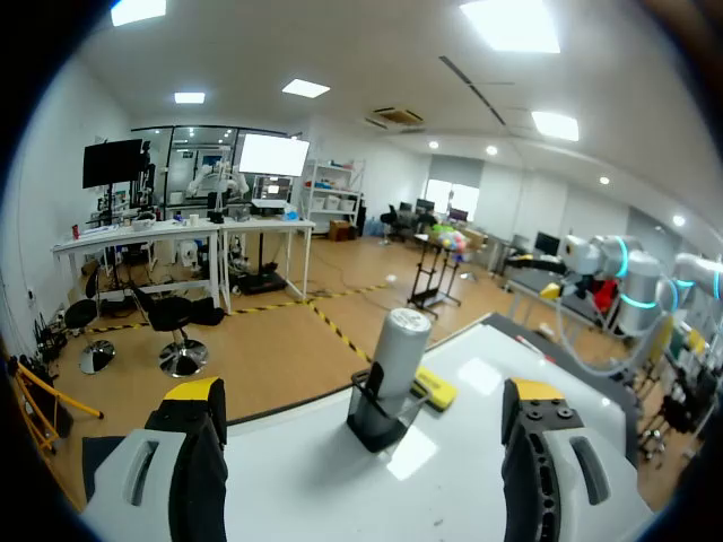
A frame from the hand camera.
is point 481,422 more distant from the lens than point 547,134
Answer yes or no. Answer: no
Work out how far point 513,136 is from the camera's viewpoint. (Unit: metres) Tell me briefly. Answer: 2.83 metres, roughly.
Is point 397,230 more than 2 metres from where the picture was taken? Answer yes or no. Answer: yes
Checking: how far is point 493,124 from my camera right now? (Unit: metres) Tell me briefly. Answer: 2.75 metres, roughly.
